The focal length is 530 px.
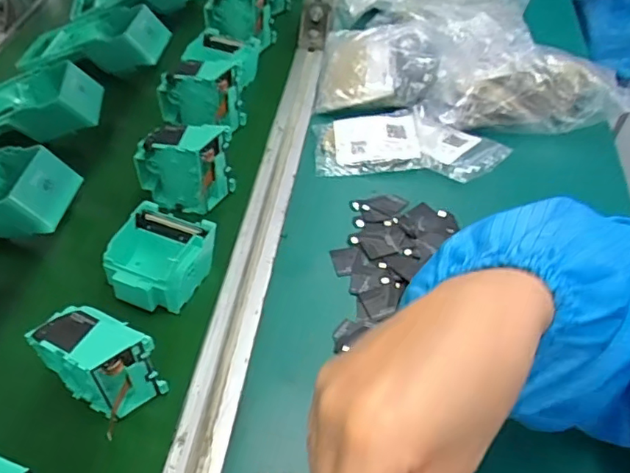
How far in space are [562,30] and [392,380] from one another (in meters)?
0.939

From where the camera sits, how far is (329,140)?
55.9cm

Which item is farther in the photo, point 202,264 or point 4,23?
point 4,23

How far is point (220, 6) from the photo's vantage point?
2.165 feet

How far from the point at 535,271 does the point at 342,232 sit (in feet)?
0.831

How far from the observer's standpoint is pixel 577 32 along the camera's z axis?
3.214 feet

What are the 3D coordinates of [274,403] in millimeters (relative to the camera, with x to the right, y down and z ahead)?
(-29, 118, 365)

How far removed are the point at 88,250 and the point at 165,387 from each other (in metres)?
0.193

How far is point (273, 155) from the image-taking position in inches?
21.70

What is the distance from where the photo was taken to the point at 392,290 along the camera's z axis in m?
0.437

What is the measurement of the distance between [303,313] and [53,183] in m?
0.256

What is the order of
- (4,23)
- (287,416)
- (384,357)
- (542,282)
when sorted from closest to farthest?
1. (384,357)
2. (542,282)
3. (287,416)
4. (4,23)

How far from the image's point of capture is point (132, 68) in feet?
2.142

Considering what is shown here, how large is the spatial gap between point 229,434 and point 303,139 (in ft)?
1.072

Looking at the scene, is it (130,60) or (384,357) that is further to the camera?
(130,60)

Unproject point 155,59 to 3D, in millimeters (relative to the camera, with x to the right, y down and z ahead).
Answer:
(-193, -210, 649)

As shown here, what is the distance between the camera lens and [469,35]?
0.639 metres

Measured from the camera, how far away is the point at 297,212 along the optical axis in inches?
19.63

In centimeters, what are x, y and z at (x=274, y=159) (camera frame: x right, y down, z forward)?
(-4.2, -7.5, 54.6)

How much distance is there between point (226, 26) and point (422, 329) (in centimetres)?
57.9

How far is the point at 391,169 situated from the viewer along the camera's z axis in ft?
1.769

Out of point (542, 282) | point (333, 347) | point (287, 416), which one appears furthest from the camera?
point (333, 347)

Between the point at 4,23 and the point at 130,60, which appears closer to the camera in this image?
the point at 130,60
